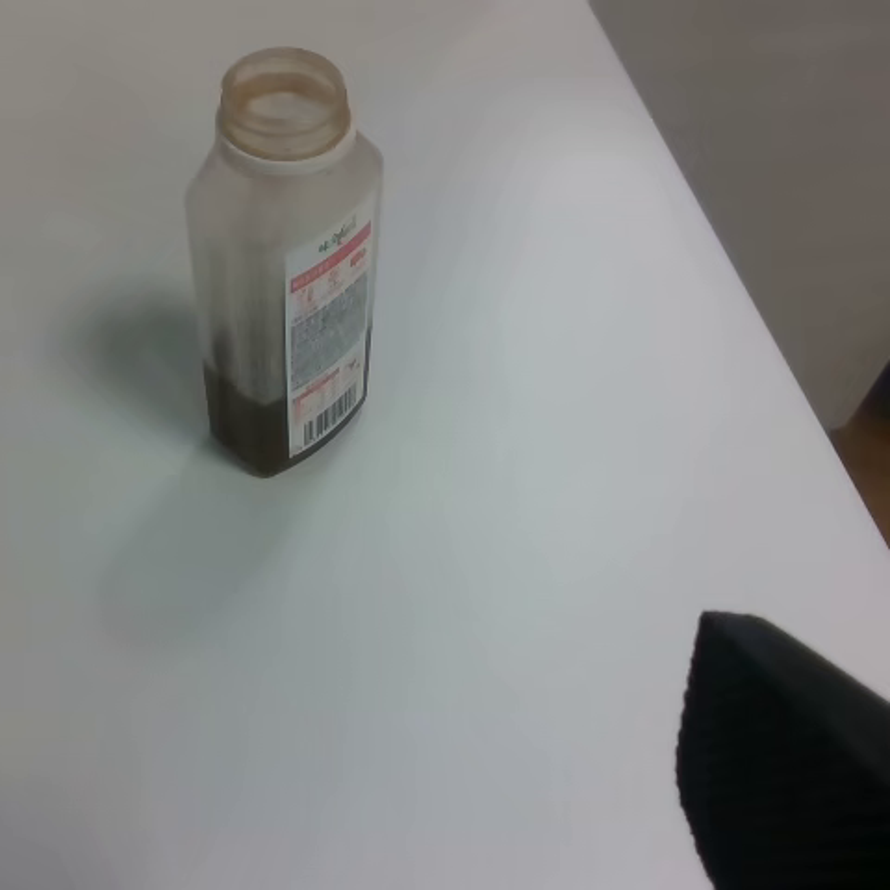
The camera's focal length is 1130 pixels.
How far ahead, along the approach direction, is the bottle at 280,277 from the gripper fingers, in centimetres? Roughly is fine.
approximately 23 cm

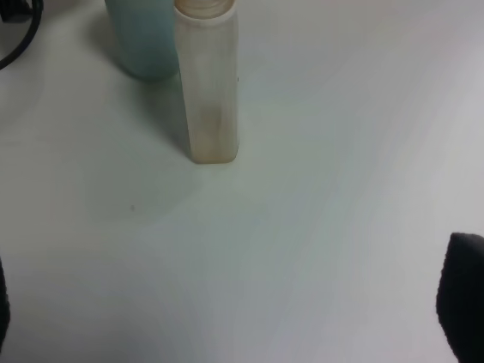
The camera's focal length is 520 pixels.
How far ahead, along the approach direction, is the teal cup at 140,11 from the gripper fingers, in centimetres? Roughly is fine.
approximately 32 cm

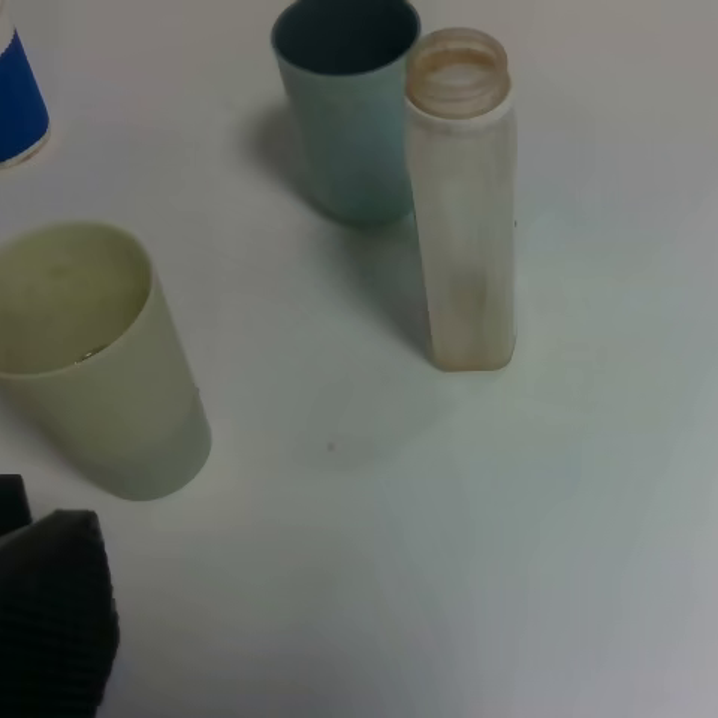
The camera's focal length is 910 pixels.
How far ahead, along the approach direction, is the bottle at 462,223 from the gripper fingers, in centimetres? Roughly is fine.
approximately 23 cm

